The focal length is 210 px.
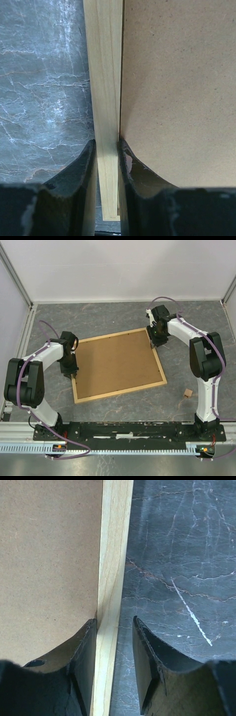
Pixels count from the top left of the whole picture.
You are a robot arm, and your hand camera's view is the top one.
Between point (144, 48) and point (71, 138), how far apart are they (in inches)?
3.45

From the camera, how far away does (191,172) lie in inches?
7.13

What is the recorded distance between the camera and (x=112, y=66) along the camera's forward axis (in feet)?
0.355

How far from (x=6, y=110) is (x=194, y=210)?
13.8 centimetres

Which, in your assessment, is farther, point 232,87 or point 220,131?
point 220,131

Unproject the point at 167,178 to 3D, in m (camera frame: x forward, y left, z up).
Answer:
(0.187, -0.043, -0.053)

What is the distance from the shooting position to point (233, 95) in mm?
125

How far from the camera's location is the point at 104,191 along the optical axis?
0.193 m

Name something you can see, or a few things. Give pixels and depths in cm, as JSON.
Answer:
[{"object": "wood strip", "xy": [104, 74], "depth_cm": 11.2}, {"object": "brown fibreboard panel", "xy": [218, 88], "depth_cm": 12.2}]

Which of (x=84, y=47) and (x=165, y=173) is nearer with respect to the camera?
(x=84, y=47)

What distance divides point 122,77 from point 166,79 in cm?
2.4

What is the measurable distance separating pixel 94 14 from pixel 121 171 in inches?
2.73

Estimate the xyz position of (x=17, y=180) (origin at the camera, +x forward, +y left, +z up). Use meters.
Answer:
(0.204, 0.099, -0.062)

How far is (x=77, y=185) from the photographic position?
0.239 ft

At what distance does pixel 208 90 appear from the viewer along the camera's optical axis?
12.2 centimetres

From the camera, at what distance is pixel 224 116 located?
13.7cm

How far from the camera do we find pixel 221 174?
18.3cm

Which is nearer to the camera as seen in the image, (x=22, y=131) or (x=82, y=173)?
(x=82, y=173)
